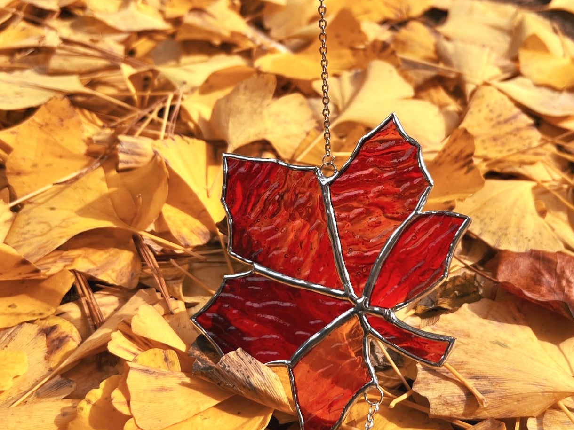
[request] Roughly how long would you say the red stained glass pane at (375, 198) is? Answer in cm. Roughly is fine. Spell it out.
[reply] Five centimetres
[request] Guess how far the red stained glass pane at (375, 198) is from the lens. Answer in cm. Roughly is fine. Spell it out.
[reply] Twenty-six centimetres
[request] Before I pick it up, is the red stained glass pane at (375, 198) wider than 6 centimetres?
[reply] Nope
